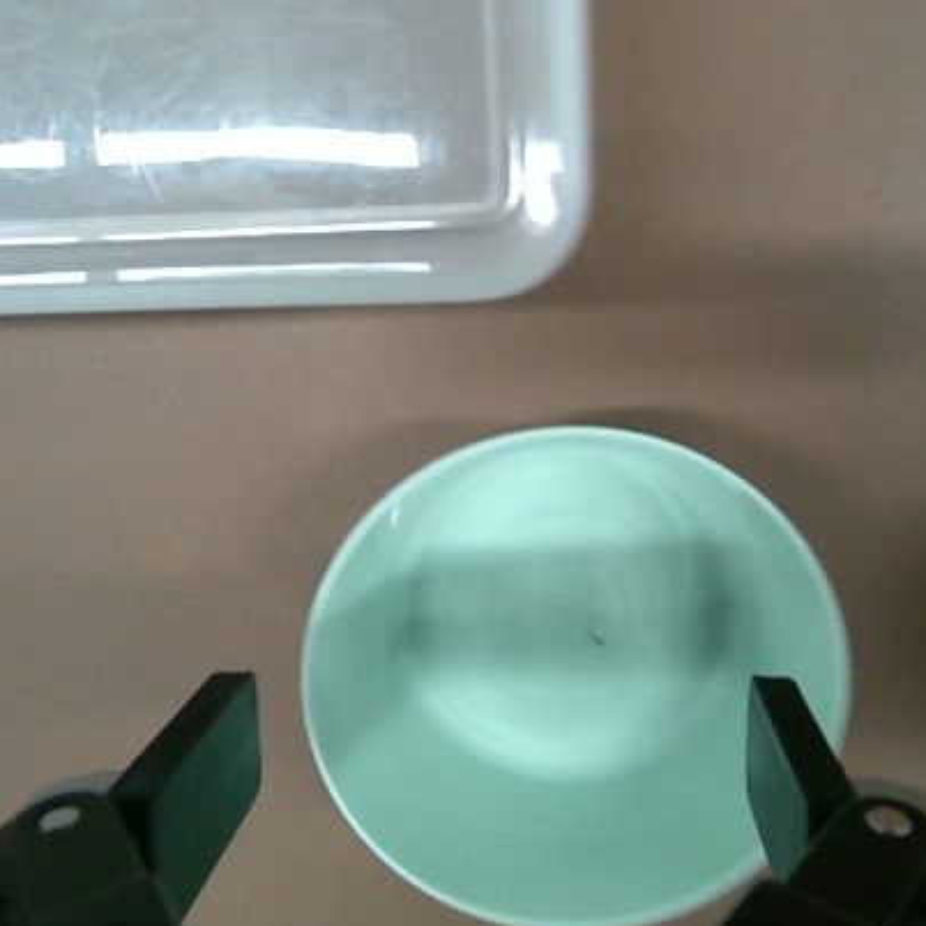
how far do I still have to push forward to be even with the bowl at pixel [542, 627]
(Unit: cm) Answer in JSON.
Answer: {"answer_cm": 7.3}
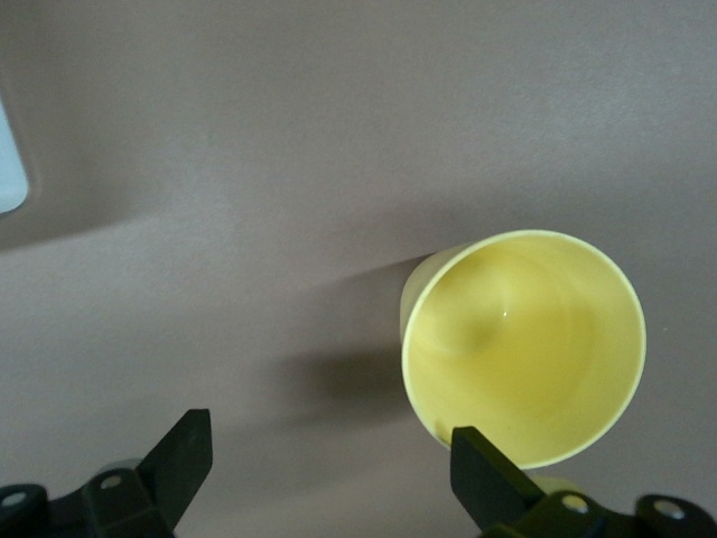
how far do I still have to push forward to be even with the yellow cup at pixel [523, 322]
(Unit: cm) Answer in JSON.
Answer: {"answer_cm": 3.7}
